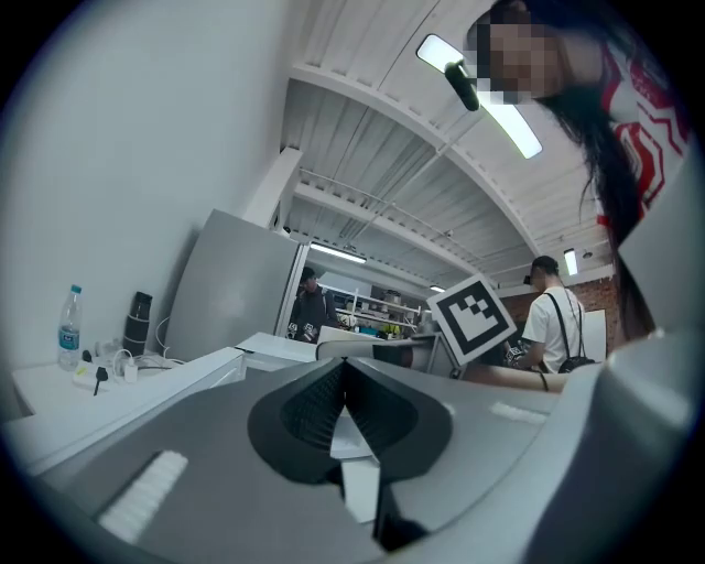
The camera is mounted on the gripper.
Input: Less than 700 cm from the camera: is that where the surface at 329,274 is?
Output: yes
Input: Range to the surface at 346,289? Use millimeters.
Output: about 3917 mm
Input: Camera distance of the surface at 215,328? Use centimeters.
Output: about 59.5 cm
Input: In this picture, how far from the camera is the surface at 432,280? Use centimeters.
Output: about 417.8 cm
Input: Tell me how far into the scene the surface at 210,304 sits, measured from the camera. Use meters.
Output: about 0.598 m
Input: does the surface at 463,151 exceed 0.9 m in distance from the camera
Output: yes
